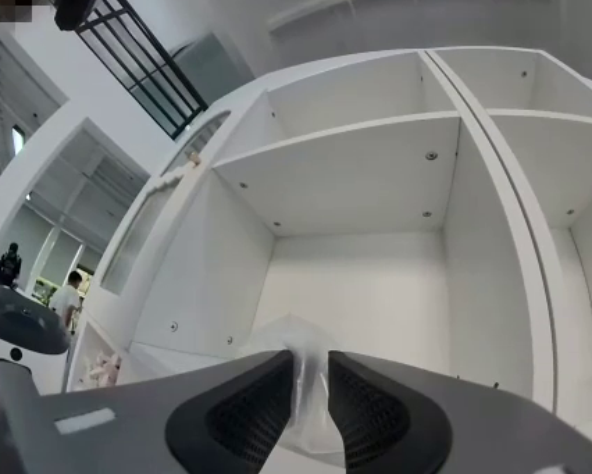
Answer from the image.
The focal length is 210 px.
Relative to the camera, the surface at (275,109) sits at a depth of twenty-one inches.
The z-distance from the camera to the surface at (374,198) is thirteen inches.
In camera coordinates, the surface at (439,192) has a depth of eleven inches.
Comparing the surface at (441,82) with the surface at (234,64), the nearer to the camera is the surface at (441,82).
The depth of the surface at (332,312) is fifteen inches.
Seen from the camera, the surface at (464,291) lies at a depth of nine inches.
The surface at (234,64) and the surface at (439,192) sit about one hundred fifty-five inches from each other.
